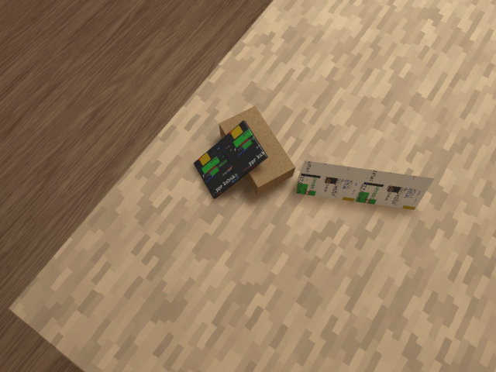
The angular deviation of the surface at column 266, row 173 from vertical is 90 deg.
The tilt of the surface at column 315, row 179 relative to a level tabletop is 67 deg.
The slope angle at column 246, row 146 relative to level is 33 deg.
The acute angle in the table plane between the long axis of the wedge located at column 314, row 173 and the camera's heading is 84 deg.
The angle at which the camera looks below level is 70 deg.
